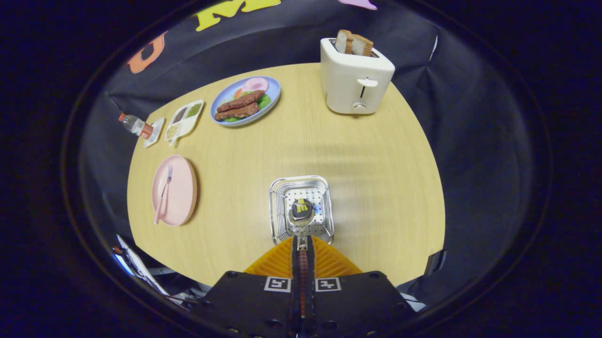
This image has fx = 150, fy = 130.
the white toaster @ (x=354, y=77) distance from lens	204 millimeters
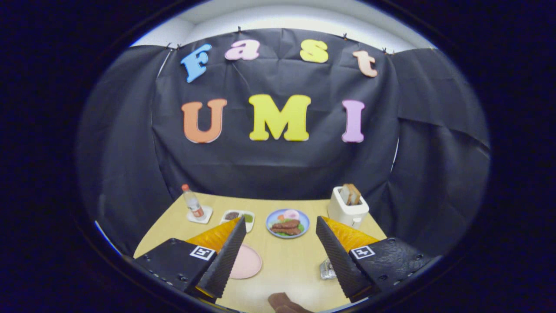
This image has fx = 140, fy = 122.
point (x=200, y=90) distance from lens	701 millimeters
